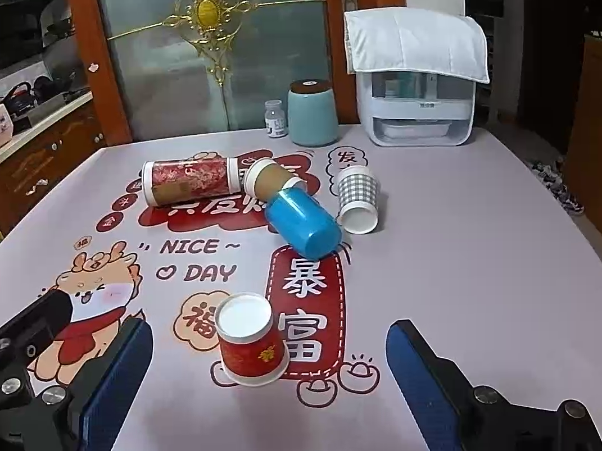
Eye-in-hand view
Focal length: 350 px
How wide does the red paper cup at 252,347 measure in cm? Leave out the unit.

5.7

Estimate how far from the lens the red paper cup at 252,347 is. Answer in cm. Leave out the unit.

29.5

